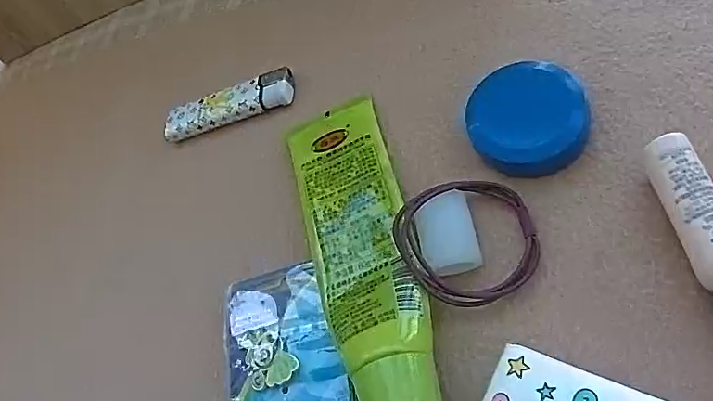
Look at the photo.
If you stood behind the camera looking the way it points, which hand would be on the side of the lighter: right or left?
left

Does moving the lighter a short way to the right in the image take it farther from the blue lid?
no

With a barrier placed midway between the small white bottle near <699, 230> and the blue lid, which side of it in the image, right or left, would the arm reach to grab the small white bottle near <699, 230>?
right

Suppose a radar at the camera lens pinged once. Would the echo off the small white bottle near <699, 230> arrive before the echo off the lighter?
yes

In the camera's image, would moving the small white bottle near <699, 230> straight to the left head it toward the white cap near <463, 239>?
yes

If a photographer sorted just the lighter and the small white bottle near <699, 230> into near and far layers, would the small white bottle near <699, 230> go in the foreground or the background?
the foreground

